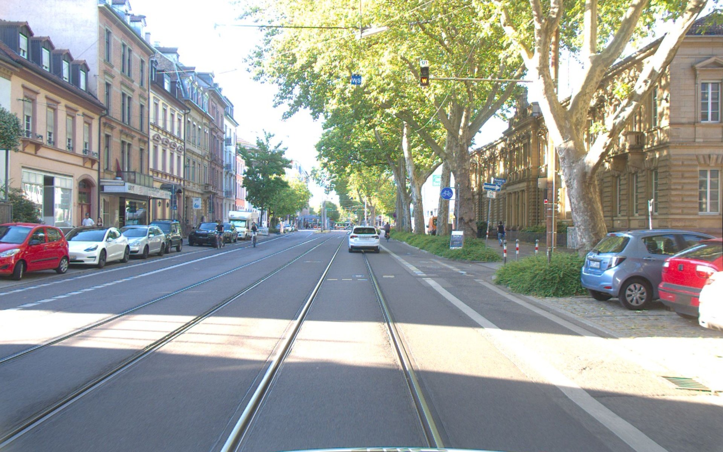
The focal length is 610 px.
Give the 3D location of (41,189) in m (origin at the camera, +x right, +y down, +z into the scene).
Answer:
(-16.77, -1.61, 31.34)

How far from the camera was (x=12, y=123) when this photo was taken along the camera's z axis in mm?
25001

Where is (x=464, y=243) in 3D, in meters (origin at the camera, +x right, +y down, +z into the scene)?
(4.93, 1.01, 30.91)

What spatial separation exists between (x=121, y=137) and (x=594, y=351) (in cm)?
4092

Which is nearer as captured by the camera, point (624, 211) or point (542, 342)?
point (542, 342)

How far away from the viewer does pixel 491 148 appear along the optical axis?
69724mm

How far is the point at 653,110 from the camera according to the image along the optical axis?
32546 millimetres

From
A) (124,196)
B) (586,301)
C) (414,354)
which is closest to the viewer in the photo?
(414,354)

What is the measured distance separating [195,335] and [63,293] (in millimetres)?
7416

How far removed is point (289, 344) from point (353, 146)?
214 feet

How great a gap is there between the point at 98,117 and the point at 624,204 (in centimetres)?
3256

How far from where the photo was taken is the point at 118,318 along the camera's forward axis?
31.9 ft

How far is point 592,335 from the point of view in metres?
9.08

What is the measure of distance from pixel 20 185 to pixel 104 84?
12.5 metres

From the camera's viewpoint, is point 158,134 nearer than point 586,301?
No

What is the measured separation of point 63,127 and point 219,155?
144 feet

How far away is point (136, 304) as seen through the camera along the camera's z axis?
37.0 ft

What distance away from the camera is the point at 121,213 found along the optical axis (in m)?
47.9

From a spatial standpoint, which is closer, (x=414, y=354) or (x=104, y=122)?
(x=414, y=354)

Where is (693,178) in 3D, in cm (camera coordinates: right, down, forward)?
(1619, -209, 3023)

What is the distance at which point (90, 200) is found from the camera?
38.1 meters

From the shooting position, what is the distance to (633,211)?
34.8 m

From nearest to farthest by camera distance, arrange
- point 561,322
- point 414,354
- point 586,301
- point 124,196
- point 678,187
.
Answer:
1. point 414,354
2. point 561,322
3. point 586,301
4. point 678,187
5. point 124,196
